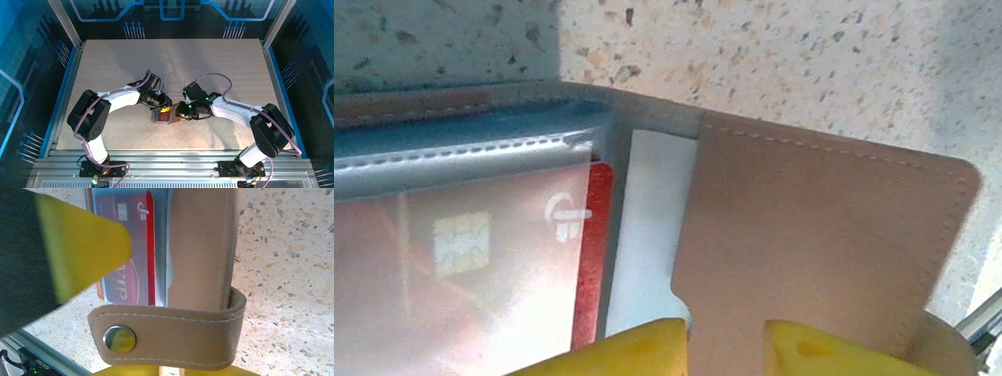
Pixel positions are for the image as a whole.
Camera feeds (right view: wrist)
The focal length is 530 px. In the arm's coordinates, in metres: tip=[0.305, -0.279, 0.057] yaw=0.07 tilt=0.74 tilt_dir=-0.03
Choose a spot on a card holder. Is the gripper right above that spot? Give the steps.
Card holder: at (826, 235)
Where the gripper would land: (609, 241)
Gap right in the picture ≈ 0.031 m
Gap up in the picture ≈ 0.007 m
Picture right, in the arm's axes = (cos(yaw), sin(yaw)) = (cos(0.07), sin(0.07)) = (0.998, 0.070)
Picture up, in the arm's axes = (-sin(yaw), cos(yaw)) = (-0.070, 0.998)
Move = gap right × picture right + gap up × picture up = 0.031 × (0.998, 0.070) + 0.007 × (-0.070, 0.998) = (0.030, 0.009) m
New position = tip + move = (0.305, -0.279) + (0.030, 0.009) = (0.335, -0.270) m
Length of the move = √(0.030² + 0.009²) = 0.031 m
Lined up (within 0.02 m)? 0.031 ≥ 0.02, so no
